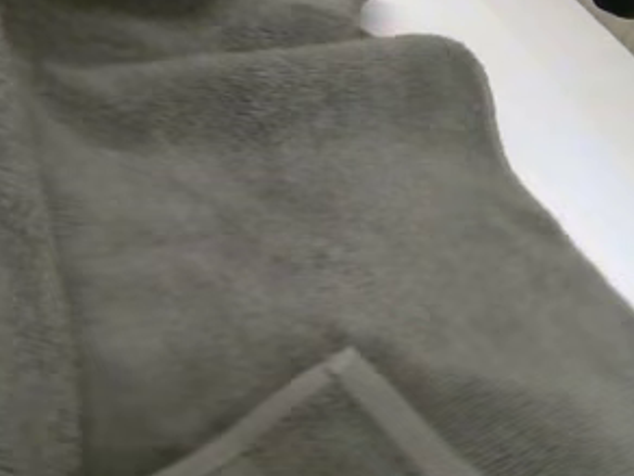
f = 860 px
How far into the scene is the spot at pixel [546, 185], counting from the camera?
22.2 in.
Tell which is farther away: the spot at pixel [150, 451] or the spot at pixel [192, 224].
The spot at pixel [192, 224].
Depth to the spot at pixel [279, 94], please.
16.2 in.
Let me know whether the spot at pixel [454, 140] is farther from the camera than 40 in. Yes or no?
No.
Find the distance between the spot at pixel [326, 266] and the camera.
14.2 in.
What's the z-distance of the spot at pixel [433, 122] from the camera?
18.1 in.
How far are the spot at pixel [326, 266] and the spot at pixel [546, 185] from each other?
10.0 in.
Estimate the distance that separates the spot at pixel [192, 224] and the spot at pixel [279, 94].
3.7 in.
